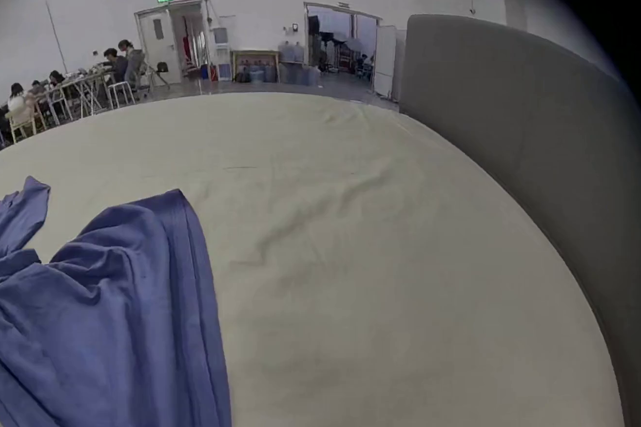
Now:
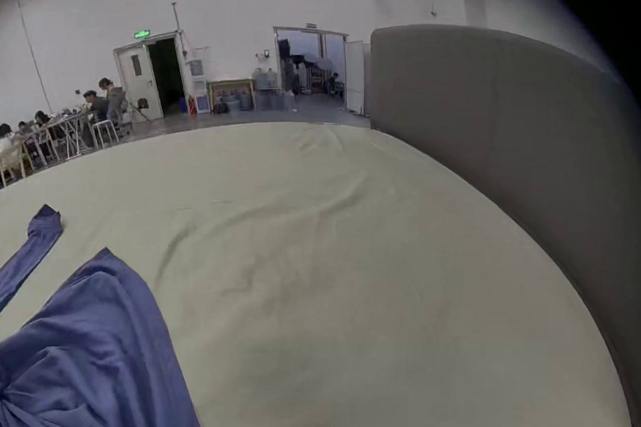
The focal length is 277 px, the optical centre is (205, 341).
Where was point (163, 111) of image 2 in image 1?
[183, 76]
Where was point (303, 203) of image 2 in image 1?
[326, 177]
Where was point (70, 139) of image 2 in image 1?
[84, 100]
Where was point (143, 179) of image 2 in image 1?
[156, 140]
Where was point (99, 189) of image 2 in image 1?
[109, 149]
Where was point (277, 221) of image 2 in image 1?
[297, 193]
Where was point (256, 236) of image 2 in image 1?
[275, 207]
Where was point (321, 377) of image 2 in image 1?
[335, 369]
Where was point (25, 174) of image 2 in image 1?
[36, 132]
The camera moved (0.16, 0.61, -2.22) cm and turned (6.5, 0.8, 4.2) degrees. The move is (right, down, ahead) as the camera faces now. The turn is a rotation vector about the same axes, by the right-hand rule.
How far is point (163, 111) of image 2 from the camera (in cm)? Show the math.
In image 1: (183, 76)
Lens distortion: too large to triangulate
Depth by eye ≈ 516.9 cm
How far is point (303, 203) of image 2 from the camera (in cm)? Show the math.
In image 1: (326, 177)
Lens distortion: too large to triangulate
Depth by eye ≈ 39.2 cm
